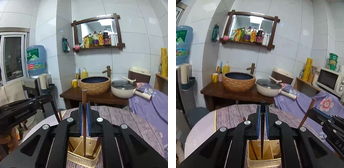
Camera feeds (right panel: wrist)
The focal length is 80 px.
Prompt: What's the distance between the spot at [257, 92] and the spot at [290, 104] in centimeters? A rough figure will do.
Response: Going straight from the spot at [257, 92] to the spot at [290, 104] covers 38 centimetres.

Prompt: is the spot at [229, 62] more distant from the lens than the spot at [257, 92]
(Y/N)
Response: Y

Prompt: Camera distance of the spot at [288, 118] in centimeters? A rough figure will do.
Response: The camera is separated from the spot at [288, 118] by 52 centimetres.

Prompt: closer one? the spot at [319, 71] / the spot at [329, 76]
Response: Between the spot at [319, 71] and the spot at [329, 76], the one closer to the camera is the spot at [329, 76].

